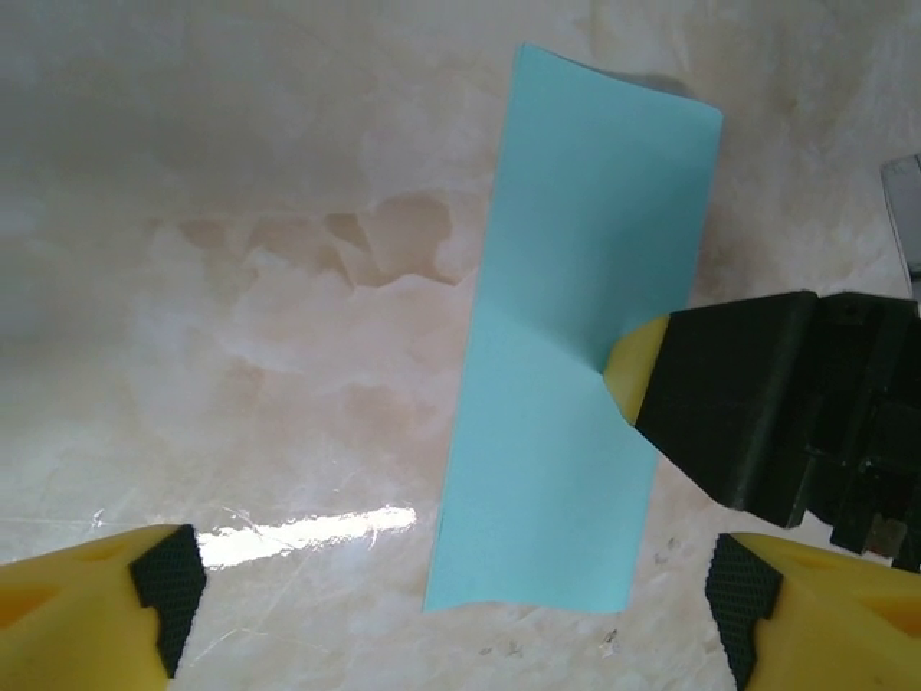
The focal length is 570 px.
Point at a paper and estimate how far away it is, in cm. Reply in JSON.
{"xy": [606, 159], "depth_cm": 20.6}
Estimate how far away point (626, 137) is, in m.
0.210
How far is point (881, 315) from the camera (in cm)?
13.8
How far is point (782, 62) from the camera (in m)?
0.256
